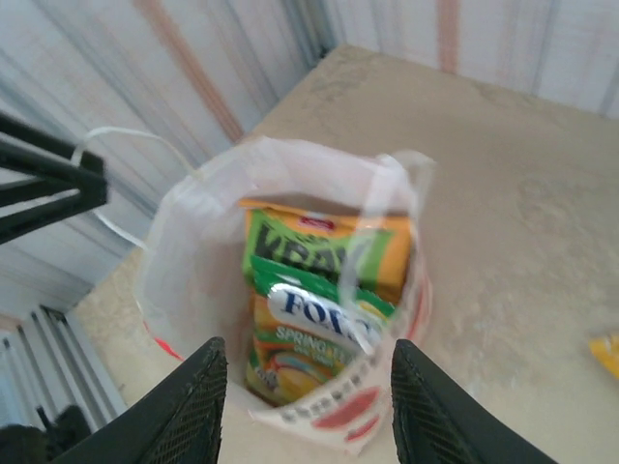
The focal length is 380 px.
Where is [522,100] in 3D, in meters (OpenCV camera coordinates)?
(0.315, -0.189, 0.552)

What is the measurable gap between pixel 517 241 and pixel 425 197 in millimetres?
128

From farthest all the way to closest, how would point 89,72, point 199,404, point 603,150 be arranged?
point 89,72 > point 603,150 > point 199,404

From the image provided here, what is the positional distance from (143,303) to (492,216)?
0.41 m

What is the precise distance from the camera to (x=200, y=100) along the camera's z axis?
69.0 cm

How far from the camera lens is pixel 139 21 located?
22.06 inches

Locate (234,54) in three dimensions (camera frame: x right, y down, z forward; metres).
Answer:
(-0.132, -0.319, 0.691)

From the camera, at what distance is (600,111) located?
1.627ft

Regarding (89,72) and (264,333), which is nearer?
(264,333)

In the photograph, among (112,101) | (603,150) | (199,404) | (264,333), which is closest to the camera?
(199,404)

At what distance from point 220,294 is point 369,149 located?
0.35 meters

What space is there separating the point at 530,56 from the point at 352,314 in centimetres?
45.1

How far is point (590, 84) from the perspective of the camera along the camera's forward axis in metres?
0.48

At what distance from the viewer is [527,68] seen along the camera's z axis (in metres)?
0.52

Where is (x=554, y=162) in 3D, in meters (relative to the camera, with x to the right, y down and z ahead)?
(0.320, -0.086, 0.488)

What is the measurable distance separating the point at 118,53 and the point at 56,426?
53.8 centimetres

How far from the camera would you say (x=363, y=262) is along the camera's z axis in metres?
0.30

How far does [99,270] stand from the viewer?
714mm

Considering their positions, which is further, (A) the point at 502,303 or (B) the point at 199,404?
(A) the point at 502,303

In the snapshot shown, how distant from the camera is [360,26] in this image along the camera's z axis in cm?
69.0

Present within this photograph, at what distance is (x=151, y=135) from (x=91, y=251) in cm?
23.9

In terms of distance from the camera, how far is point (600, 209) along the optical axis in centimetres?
44.1

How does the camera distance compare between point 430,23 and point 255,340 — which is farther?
point 430,23
